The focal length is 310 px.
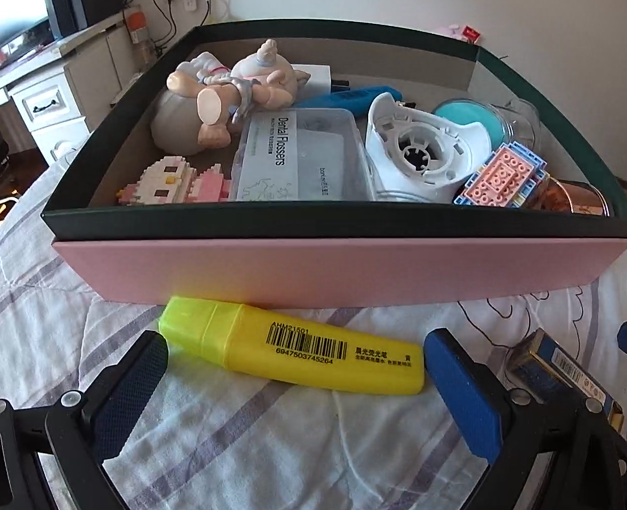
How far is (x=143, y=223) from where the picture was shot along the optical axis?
0.080 m

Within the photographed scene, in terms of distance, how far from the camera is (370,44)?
0.749 ft

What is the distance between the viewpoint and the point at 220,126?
13.4cm

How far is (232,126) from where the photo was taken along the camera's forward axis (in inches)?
5.58

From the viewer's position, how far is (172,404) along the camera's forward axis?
97mm

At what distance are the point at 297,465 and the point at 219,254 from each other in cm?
7.7

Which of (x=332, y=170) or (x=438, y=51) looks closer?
(x=332, y=170)

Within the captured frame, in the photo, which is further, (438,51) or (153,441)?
(438,51)

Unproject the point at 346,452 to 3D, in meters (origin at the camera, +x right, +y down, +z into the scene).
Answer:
(0.013, 0.070, 0.092)

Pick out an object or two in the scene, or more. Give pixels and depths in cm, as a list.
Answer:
- yellow highlighter (295, 349): 10.3 cm
- pink box (341, 270): 10.0 cm
- quilted bench (250, 464): 8.7 cm

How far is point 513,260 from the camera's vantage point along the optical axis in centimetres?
10.1

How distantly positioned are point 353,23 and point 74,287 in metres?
0.287

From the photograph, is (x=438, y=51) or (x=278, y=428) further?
(x=438, y=51)

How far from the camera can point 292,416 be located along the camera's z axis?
0.325 ft

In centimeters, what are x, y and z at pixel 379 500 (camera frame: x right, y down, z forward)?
(2.5, 8.7, 8.1)

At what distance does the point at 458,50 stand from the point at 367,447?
32.4cm

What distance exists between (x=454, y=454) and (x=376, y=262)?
3.26 inches

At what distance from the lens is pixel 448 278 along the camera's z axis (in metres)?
0.109
